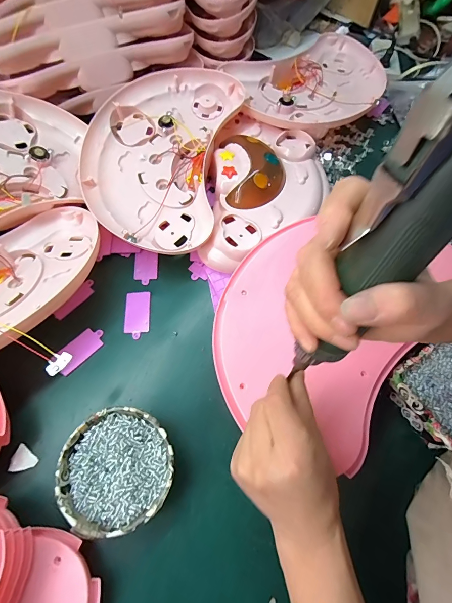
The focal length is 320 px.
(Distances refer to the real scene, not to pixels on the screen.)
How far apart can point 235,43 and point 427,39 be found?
49.4cm

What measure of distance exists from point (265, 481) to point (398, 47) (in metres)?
0.953

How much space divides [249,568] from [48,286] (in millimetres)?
398

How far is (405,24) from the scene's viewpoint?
28.85 inches

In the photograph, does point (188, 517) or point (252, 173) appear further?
point (252, 173)

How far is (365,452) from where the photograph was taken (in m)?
0.310

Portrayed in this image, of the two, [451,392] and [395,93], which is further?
[395,93]

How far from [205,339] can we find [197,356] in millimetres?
25

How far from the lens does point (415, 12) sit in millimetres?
727

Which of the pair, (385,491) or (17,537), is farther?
(385,491)

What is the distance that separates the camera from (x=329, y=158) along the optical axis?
57.9 cm

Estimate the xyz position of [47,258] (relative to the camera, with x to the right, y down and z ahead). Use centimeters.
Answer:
(-25.4, -6.2, 45.8)

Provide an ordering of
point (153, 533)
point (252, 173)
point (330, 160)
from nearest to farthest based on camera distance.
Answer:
point (153, 533), point (252, 173), point (330, 160)

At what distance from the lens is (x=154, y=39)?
1.756ft

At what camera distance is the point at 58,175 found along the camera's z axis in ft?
1.678

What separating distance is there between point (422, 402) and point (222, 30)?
67.9 cm

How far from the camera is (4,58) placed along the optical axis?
50.1 cm

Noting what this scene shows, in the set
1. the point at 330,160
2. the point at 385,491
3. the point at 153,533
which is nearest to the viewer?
the point at 153,533

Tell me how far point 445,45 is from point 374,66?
19.9cm

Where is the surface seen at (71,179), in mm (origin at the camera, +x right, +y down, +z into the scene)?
(-250, -198, 519)

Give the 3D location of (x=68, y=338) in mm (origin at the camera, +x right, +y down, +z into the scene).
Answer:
(-210, 49, 426)

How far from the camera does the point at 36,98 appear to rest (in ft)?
1.639

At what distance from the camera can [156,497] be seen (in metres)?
0.319
